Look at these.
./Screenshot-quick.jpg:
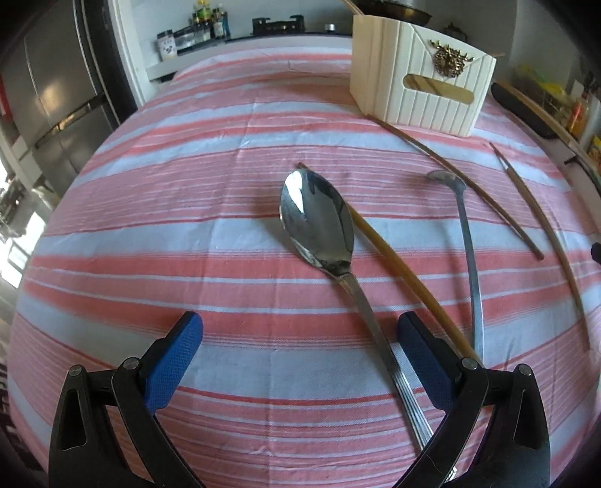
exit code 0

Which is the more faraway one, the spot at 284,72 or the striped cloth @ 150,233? spot at 284,72
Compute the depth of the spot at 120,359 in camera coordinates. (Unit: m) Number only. 0.10
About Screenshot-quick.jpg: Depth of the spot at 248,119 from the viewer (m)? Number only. 0.23
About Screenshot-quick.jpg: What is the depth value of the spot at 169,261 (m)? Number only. 0.13
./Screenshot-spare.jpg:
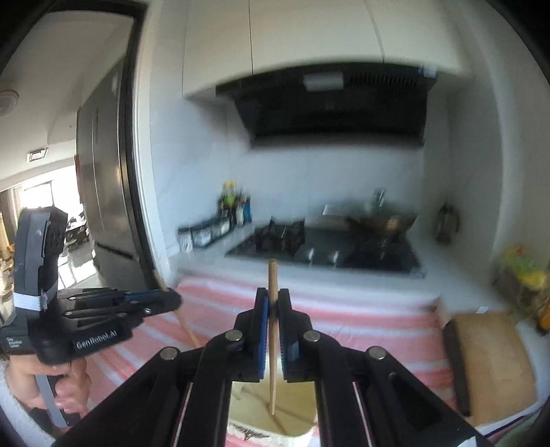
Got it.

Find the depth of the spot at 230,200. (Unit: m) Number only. 1.15
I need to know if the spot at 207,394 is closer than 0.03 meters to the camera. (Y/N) N.
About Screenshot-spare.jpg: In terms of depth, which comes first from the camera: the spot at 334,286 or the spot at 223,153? spot at 334,286
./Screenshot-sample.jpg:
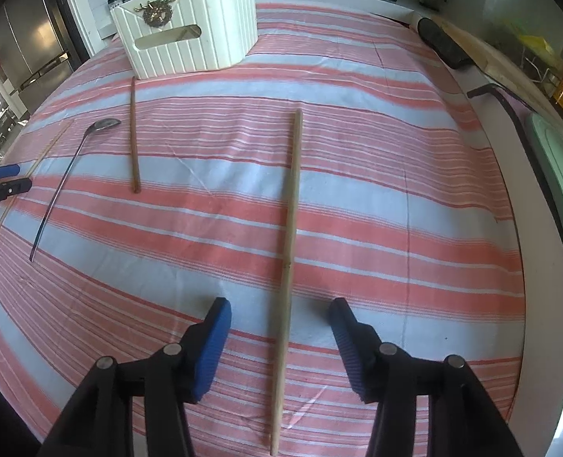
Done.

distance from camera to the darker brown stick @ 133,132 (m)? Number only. 0.19
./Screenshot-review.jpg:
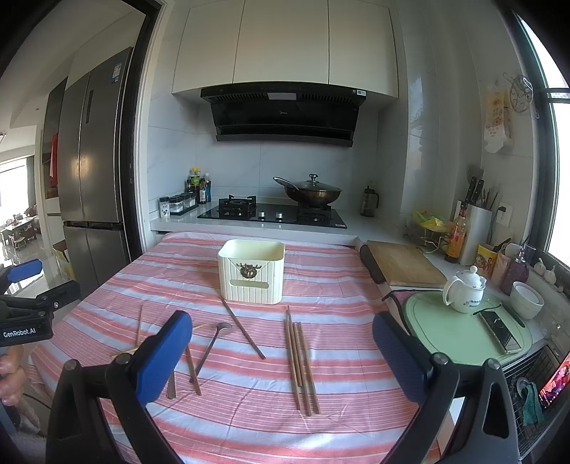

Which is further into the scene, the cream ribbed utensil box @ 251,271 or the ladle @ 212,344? cream ribbed utensil box
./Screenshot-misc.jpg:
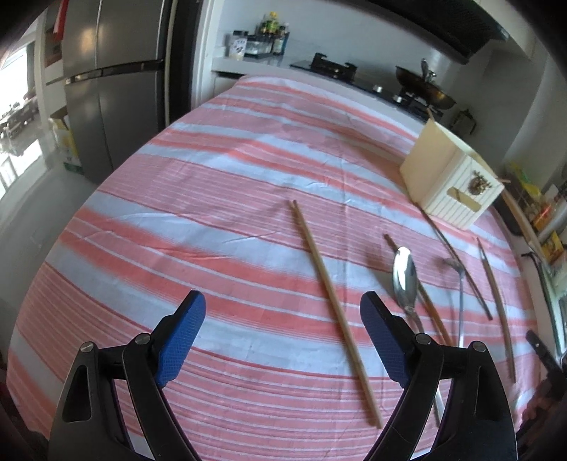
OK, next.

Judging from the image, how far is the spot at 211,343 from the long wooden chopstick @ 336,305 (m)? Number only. 0.10
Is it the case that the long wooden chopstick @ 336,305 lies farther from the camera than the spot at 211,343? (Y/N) Y.
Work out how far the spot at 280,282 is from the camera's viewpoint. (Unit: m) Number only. 0.18
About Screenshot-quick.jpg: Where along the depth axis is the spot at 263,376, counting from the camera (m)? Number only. 0.10
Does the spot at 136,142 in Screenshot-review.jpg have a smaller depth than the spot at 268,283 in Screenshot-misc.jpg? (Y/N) N.
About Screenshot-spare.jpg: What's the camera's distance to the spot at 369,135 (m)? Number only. 0.80
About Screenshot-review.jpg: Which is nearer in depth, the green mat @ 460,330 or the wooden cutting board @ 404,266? green mat
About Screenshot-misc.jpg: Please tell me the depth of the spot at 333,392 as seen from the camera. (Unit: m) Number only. 0.13
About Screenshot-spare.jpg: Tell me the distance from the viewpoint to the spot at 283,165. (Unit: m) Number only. 1.12
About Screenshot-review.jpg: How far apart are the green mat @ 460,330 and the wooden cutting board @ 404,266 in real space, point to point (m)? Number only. 0.30
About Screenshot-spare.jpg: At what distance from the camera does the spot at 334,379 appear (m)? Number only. 0.06
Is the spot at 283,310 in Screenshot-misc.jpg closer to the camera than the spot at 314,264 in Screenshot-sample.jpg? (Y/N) N.
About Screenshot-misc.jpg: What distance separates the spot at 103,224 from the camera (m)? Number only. 0.16
